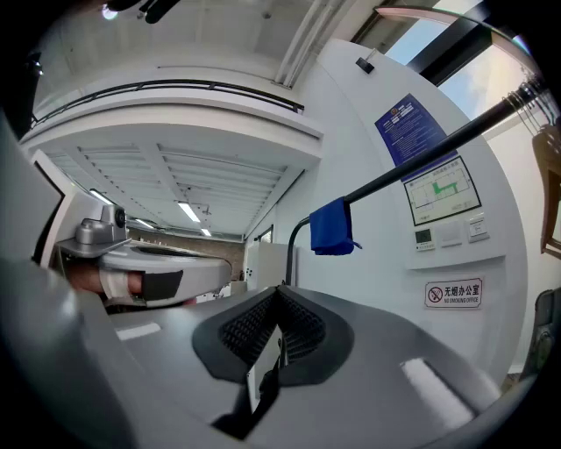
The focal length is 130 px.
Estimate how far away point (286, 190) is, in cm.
200.8
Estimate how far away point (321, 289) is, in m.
0.983
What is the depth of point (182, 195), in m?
2.380
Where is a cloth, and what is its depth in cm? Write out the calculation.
Pixel: (330, 227)
Edge pixels: (324, 206), (337, 254)
Span in the image = √((337 - 324)² + (254 - 206)²) = 50 px
True span ≈ 14.1 cm
Distance = focal length × true span / span in the image = 130 × 14.1 / 50 = 36.7 cm
